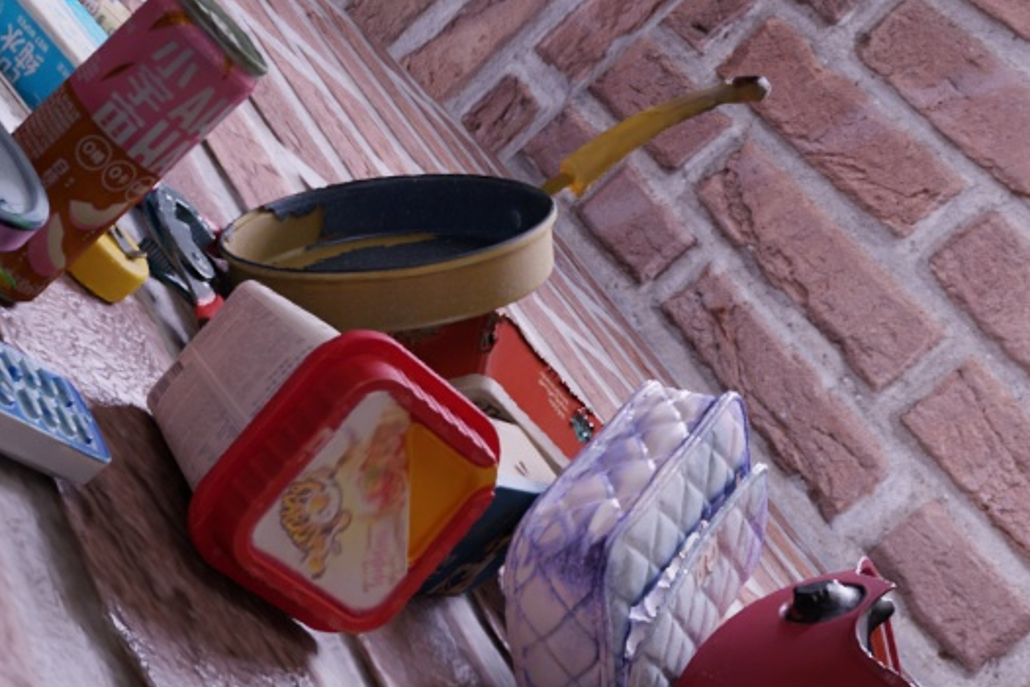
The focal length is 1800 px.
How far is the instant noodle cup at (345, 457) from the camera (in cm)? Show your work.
Edges: (180, 355), (440, 564)
Real size ≈ 14.3 cm
Size in the image = √((440 − 180)² + (564 − 355)²) = 334 px
Distance from the camera = focal length × real size ÷ size in the image = 1800 × 14.3 ÷ 334 = 77.1 cm
